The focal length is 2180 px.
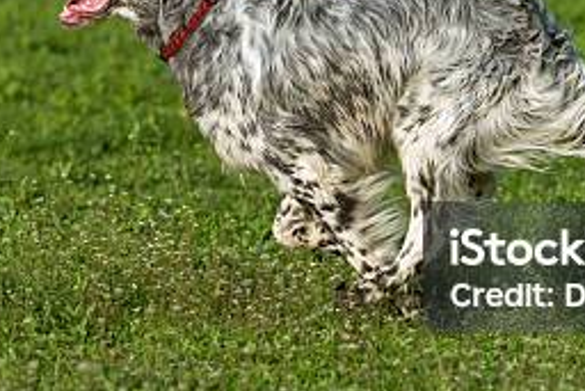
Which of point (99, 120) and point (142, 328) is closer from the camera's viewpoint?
point (142, 328)

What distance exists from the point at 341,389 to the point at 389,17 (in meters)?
1.99

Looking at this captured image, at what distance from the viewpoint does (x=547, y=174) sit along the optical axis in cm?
1205

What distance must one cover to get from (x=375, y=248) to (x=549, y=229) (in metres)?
1.19

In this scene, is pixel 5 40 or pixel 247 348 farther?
pixel 5 40

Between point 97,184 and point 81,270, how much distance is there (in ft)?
7.97

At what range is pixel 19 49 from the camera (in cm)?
1702

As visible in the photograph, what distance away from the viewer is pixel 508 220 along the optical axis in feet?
31.7

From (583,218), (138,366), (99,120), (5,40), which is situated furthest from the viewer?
(5,40)

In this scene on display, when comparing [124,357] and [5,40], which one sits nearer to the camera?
[124,357]

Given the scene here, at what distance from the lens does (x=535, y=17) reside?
909cm

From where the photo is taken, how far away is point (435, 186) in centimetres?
898

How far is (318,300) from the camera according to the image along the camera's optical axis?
9.23m

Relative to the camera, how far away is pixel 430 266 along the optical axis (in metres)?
9.01

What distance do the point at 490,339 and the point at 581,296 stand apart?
717 millimetres

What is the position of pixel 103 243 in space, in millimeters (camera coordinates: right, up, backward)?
(-869, -221, -10065)

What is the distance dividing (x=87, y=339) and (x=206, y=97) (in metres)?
1.32

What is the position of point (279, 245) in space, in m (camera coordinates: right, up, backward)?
(-0.06, -0.23, -10.12)

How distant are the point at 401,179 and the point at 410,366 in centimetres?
156

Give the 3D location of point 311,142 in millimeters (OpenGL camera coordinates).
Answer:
(81, 220, -9139)

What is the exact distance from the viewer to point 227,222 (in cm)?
1062

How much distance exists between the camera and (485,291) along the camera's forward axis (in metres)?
8.86

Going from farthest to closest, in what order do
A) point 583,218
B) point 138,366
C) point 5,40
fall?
point 5,40
point 583,218
point 138,366
